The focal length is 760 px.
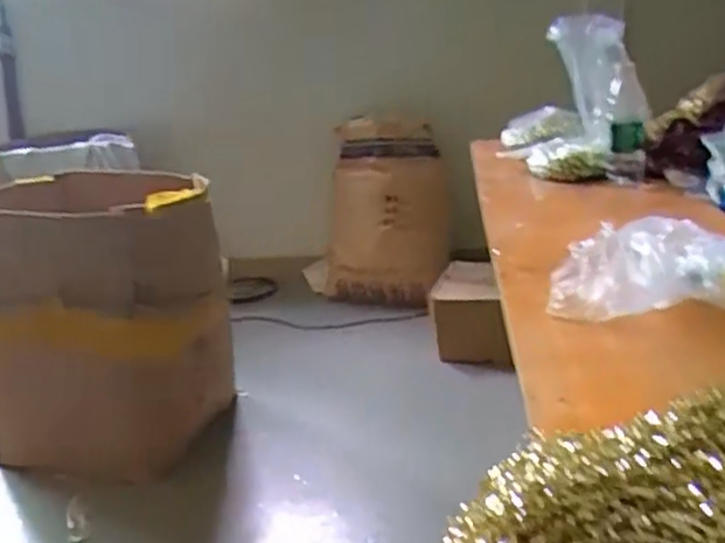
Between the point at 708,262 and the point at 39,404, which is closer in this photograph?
the point at 708,262

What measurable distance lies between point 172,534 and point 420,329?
3.635 feet

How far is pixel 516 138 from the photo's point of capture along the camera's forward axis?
1711mm

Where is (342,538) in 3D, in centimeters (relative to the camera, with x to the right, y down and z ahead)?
(-3.8, 51.7, 147.3)

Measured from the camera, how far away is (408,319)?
2.482m

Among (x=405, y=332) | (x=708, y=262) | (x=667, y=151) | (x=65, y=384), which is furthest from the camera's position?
(x=405, y=332)

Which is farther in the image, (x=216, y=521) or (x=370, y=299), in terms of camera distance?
(x=370, y=299)

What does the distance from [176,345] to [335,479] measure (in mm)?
459

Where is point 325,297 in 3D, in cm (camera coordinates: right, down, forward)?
(-13.0, 8.9, 264.4)

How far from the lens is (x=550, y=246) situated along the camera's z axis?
118.8 centimetres

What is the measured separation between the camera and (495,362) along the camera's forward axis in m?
2.077

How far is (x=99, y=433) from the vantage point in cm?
176.8

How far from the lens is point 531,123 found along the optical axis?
1706 millimetres

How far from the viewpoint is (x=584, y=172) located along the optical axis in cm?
147.9

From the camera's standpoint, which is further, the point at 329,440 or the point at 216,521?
the point at 329,440

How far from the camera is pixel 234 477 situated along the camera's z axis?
1.744 metres

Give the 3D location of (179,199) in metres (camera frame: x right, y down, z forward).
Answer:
(-0.372, -0.147, 1.541)

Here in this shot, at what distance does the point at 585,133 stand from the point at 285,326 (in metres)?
1.248

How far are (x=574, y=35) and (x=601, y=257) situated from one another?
35.86 inches

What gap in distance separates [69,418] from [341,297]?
3.546 ft

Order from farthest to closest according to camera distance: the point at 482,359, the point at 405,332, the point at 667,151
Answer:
the point at 405,332 > the point at 482,359 > the point at 667,151

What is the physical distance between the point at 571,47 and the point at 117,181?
1028 mm

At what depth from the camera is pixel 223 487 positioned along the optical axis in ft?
5.287
